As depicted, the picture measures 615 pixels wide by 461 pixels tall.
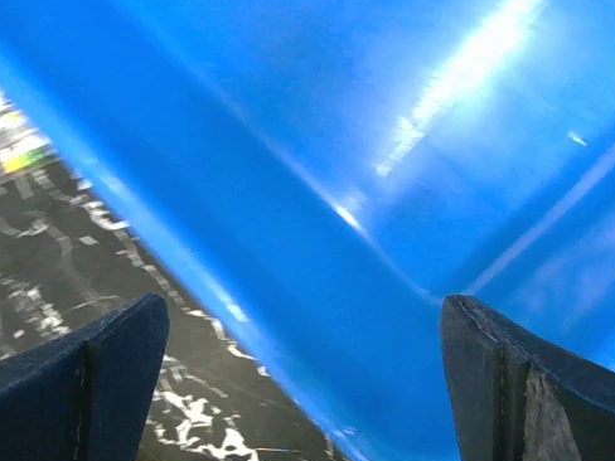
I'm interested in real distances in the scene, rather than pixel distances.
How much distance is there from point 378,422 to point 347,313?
58 millimetres

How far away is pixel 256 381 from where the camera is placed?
36.2 centimetres

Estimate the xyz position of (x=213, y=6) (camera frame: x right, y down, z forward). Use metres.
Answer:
(-0.055, -0.132, 0.329)

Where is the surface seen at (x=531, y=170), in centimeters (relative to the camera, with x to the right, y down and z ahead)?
(12.0, -3.2, 28.8)

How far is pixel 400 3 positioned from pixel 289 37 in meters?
0.07

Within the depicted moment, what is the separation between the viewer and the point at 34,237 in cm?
39.8

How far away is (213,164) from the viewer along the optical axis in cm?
28.1

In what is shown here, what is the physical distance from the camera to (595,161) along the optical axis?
0.907 feet

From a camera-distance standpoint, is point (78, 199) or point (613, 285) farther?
point (78, 199)

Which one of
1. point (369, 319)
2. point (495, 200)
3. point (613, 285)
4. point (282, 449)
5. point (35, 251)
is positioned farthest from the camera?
point (35, 251)

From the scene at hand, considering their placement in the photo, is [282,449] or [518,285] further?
[282,449]

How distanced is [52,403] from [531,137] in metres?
0.27

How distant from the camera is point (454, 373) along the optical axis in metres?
0.13

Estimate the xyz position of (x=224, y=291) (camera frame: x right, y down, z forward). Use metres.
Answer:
(-0.033, 0.024, 0.219)

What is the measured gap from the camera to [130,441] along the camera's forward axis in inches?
4.84

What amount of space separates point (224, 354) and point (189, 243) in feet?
0.53

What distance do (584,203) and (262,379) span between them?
8.75 inches

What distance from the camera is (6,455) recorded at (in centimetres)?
7.5

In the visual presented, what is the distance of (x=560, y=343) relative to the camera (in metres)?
0.21

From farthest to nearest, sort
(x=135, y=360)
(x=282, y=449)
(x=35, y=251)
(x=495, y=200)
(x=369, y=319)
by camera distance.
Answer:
(x=35, y=251)
(x=282, y=449)
(x=495, y=200)
(x=369, y=319)
(x=135, y=360)

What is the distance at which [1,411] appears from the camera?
0.246ft

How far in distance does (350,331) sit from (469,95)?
0.14 m

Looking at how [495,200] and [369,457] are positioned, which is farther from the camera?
[495,200]
